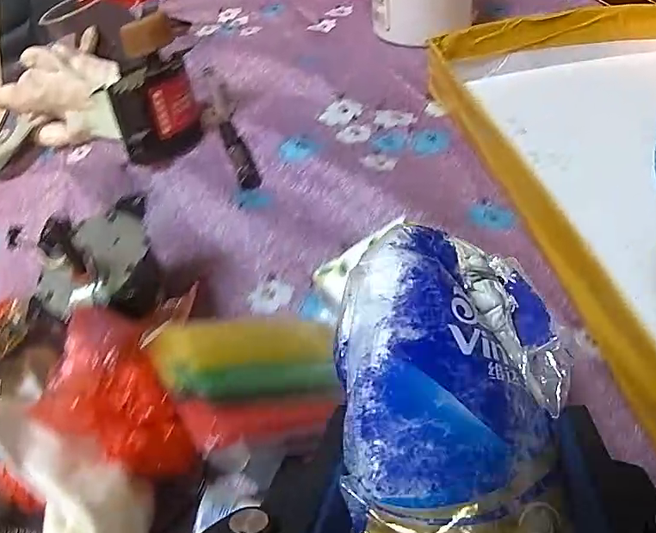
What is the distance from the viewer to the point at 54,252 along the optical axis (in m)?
0.222

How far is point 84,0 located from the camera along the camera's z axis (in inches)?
17.94

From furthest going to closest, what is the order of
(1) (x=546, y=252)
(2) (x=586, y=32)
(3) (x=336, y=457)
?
(2) (x=586, y=32) > (1) (x=546, y=252) > (3) (x=336, y=457)

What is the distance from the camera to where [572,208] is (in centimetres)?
25.9

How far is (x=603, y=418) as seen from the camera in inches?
7.22

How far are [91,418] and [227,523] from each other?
10.8 centimetres

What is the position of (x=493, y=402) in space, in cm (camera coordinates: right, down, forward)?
(3.1, 2.6, 9.5)

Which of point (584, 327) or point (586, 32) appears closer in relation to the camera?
point (584, 327)

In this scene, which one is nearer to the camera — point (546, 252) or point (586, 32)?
point (546, 252)

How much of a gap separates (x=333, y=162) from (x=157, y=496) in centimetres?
20.3

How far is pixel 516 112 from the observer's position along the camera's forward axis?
325 millimetres

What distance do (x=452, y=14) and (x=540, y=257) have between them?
0.253 metres

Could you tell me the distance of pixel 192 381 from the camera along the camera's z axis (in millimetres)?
157

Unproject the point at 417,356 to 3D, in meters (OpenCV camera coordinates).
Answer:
(0.017, 0.017, 0.099)

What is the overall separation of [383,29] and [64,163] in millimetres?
279

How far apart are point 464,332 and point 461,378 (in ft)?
0.036

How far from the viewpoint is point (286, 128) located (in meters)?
0.341

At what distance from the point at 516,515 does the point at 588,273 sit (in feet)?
0.441

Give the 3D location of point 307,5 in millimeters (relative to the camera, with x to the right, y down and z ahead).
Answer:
(-33, -265, 500)

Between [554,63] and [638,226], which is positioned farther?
[554,63]

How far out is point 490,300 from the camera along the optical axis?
118 millimetres

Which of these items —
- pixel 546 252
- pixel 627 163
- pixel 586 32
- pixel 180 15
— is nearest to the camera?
pixel 546 252

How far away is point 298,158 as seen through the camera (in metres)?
0.314
